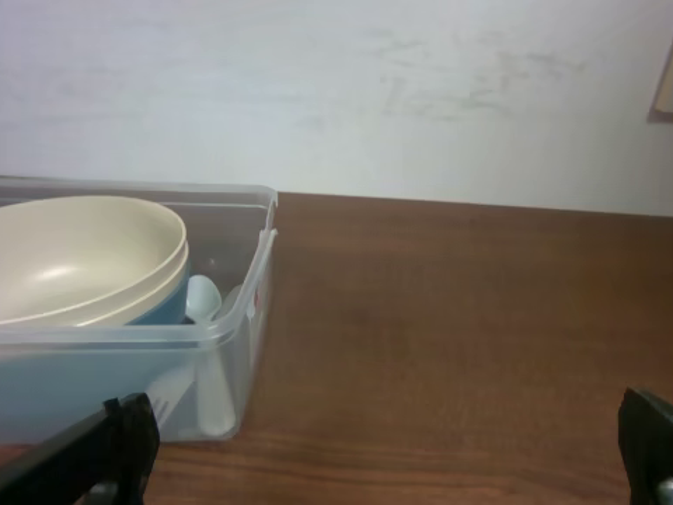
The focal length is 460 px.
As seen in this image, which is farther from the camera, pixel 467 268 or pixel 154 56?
pixel 154 56

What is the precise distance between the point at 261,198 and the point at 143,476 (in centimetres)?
29.8

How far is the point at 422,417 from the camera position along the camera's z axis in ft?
0.987

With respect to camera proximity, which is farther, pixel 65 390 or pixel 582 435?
pixel 582 435

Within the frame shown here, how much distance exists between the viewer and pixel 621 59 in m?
0.505

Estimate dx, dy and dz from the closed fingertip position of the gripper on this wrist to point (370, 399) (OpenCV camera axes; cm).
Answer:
(1.6, 6.7, 22.0)

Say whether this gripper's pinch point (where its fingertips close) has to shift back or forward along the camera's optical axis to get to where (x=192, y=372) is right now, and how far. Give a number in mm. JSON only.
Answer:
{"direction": "forward", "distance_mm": 154}

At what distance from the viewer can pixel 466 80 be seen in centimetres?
54.1

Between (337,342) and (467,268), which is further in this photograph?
(467,268)

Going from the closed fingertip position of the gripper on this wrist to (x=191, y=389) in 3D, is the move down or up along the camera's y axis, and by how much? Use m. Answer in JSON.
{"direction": "down", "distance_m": 0.040}

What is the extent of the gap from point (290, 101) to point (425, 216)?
0.223 metres

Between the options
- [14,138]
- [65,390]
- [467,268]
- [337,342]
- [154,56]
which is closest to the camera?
[65,390]

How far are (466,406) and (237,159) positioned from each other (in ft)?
1.475

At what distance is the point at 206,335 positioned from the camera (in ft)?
0.763

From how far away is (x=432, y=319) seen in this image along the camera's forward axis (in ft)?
1.282

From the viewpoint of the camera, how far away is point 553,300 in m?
0.414

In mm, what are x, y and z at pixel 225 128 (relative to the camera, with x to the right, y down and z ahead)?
(-143, -161, 604)

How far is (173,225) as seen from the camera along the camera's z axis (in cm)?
34.4

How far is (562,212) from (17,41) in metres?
0.717

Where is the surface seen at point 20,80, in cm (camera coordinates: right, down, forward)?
(-39.3, -21.5, 60.0)

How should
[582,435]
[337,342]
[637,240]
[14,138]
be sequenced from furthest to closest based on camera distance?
[14,138]
[637,240]
[337,342]
[582,435]

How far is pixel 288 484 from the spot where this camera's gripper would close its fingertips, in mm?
198

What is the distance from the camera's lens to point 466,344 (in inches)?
14.25

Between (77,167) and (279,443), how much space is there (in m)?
0.541

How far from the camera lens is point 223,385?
10.19 inches

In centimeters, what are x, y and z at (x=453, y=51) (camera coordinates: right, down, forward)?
(13.9, -23.8, 52.6)

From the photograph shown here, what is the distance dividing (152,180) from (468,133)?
43.5 cm
